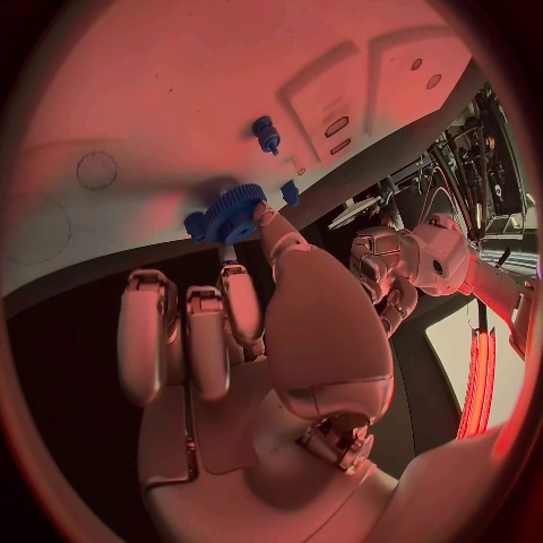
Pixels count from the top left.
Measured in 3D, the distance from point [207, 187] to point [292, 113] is 3 in.
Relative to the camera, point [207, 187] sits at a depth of 5 in.
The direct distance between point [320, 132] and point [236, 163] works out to 3 in.
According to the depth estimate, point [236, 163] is 4 in from the camera.
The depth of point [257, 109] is 3 in.
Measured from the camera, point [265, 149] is 3 in away.
